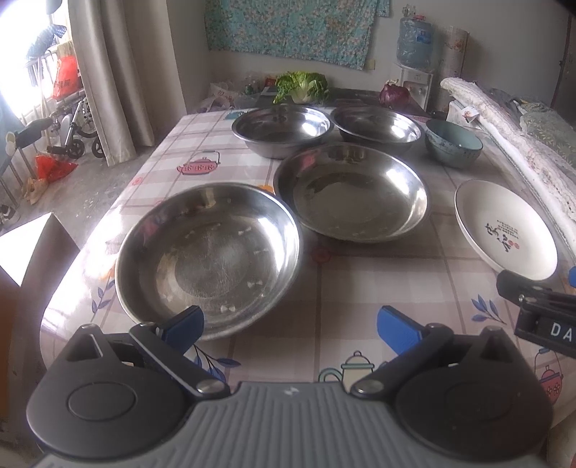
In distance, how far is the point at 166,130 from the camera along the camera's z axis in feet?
5.340

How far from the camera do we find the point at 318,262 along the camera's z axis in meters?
0.278

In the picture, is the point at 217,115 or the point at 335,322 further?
the point at 217,115

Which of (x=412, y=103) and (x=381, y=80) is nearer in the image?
(x=412, y=103)

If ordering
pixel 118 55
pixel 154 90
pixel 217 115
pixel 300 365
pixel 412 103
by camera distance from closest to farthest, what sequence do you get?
1. pixel 300 365
2. pixel 217 115
3. pixel 412 103
4. pixel 118 55
5. pixel 154 90

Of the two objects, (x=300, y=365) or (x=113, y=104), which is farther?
(x=113, y=104)

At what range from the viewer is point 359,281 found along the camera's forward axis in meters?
0.262

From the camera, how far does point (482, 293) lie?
241 mm

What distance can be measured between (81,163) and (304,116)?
1945 millimetres

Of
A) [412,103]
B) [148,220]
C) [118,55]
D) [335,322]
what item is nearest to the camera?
[335,322]

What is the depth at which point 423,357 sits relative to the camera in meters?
0.070

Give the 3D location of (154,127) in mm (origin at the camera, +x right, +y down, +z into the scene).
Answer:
(-963, -837, 1594)

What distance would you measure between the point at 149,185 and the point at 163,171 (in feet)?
0.130

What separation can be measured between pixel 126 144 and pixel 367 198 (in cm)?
157.4

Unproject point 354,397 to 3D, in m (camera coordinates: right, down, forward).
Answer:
(0.016, 0.037, 0.056)

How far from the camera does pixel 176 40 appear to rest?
1199mm

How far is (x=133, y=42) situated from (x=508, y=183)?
1960 mm

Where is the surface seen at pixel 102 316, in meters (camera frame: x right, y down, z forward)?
(-0.204, 0.077, 0.231)

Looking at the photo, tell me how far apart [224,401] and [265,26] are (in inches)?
87.21

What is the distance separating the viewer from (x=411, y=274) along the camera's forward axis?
264mm

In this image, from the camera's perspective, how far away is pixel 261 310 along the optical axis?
0.212 meters

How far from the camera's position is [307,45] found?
1623 millimetres

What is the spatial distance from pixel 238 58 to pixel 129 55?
94.3cm
